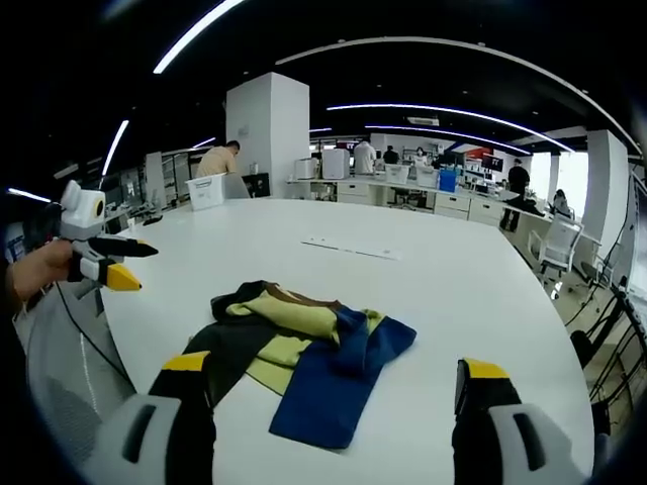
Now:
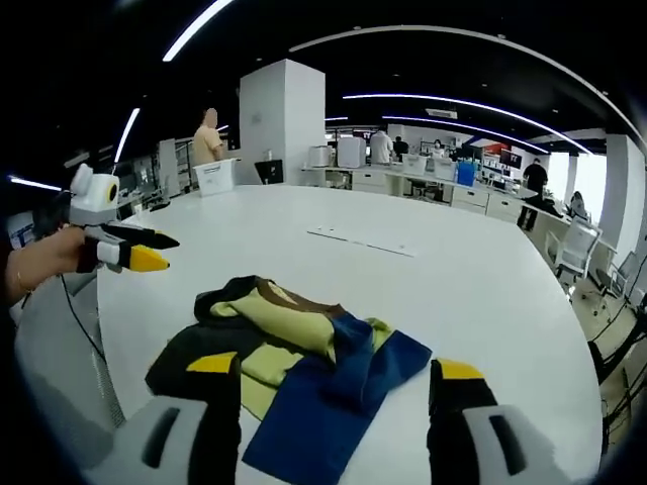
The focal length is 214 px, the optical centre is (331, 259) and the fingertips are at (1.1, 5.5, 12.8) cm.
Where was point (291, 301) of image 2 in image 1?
[297, 299]
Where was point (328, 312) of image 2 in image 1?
[329, 306]
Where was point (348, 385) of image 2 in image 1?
[351, 360]
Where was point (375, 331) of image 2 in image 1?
[369, 319]
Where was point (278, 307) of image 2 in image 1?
[288, 304]
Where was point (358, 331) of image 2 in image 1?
[354, 319]
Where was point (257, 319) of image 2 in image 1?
[270, 315]
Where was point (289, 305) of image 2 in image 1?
[297, 302]
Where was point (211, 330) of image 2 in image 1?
[229, 328]
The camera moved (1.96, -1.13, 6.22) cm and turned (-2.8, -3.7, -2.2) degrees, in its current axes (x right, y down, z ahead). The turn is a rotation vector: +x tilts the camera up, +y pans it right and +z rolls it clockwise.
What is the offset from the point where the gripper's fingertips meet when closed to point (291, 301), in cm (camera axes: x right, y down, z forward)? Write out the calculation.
In image 1: (297, 299)
Lens distortion: small
Corrected for the turn = (297, 299) rotated by (2.8, 3.7, 2.2) degrees = (310, 287)
Shift in x = 310 - 291 = 19 px
Pixels from centre = 310 - 331 = -21 px
Depth = (focal length * move right - pixels from centre * move ahead) / shift = (214 * 1.96 - (-21) * 6.22) / 19 = (419.44 - (-130.62)) / 19 = 550.06 / 19 = 29.0 cm
Right of the camera: about -5.6 cm
Down from the camera: about 5.8 cm
From the fingertips = (right, down, depth) - fingertips = (-5.6, 5.8, 29.0) - (1.1, 5.5, 12.8) = (-6.7, 0.3, 16.2) cm
Between the fingers? no
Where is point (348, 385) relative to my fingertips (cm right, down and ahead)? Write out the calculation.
In image 1: (351, 360)
Lens distortion: too large to triangulate
Estimated depth: about 17.8 cm
Right of the camera: about 1.6 cm
Down from the camera: about 12.0 cm
From the fingertips = (right, down, depth) - fingertips = (1.6, 12.0, 17.8) - (1.1, 5.5, 12.8) = (0.5, 6.5, 5.0) cm
Between the fingers? no
